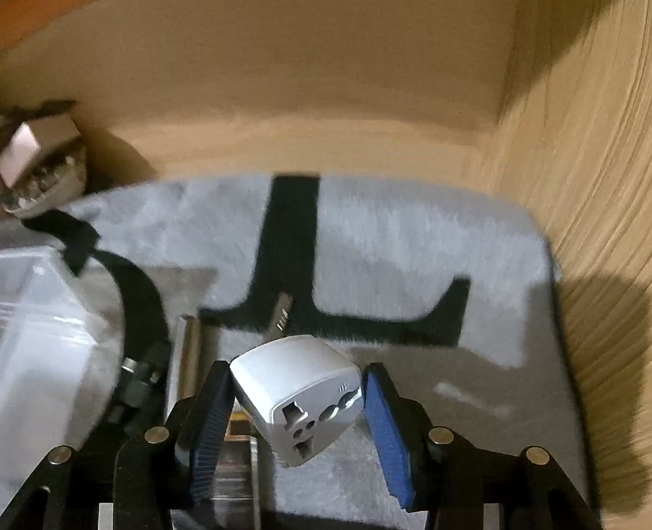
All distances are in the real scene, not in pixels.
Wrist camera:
Please determine how far apart the spot at 22,345 and the spot at 315,111 are. Reply in plain English.
About 321 millimetres, straight-line.

what is the distance from camera to the spot at 315,111 minus the distance to the spot at 329,460
Reply in plain English.
Approximately 144 millimetres.

Estimate the distance from the camera to the spot at 41,358. Reply in plain English.
169 millimetres.

How far back from the lens is the spot at 179,473? Reply in plain English.
Roughly 62 millimetres from the viewpoint.

